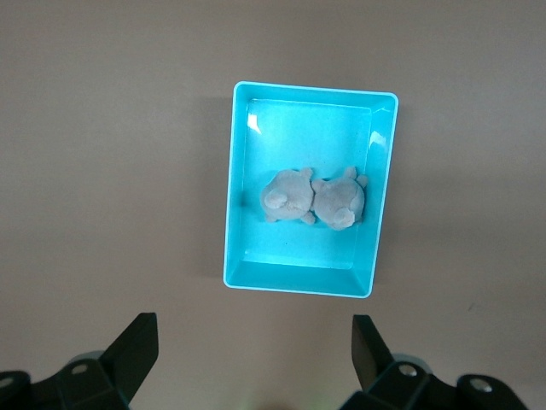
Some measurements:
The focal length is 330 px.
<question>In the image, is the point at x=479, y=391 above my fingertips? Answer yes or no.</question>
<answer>no</answer>
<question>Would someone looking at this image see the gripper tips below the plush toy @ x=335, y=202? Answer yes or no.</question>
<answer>yes</answer>
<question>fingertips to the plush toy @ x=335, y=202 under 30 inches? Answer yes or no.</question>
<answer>yes</answer>
